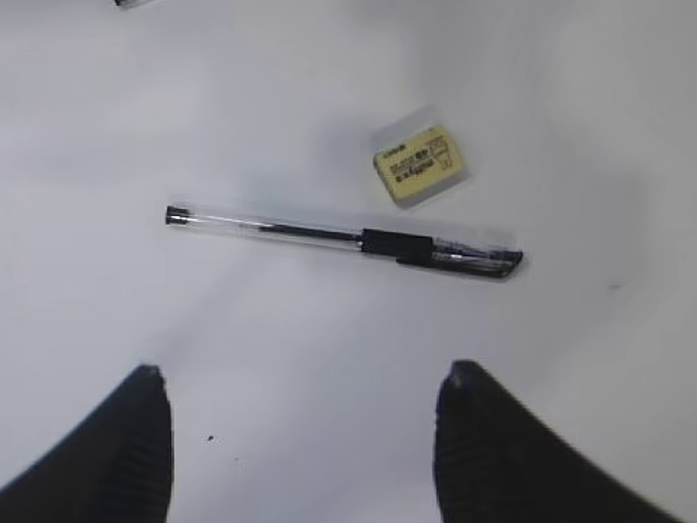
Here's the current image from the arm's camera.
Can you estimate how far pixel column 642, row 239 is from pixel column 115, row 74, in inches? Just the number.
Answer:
9.5
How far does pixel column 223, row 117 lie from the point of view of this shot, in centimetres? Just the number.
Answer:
30.4
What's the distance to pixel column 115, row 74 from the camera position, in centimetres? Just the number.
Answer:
30.1
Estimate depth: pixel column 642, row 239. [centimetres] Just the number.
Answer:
31.6
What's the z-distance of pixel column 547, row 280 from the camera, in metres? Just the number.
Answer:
0.310
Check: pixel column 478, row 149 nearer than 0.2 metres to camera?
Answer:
no
